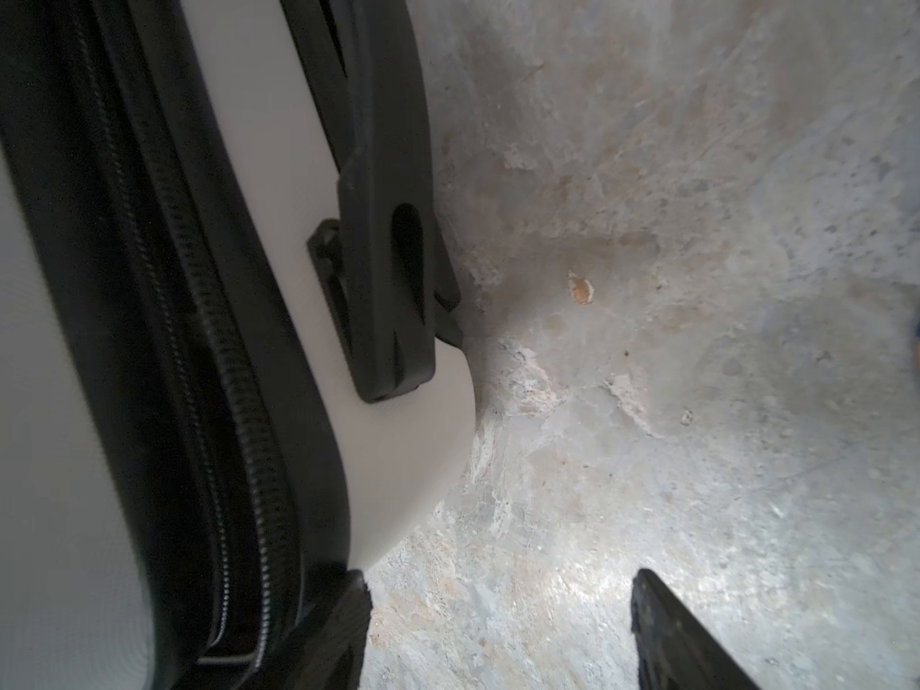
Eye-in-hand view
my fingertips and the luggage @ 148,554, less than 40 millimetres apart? no
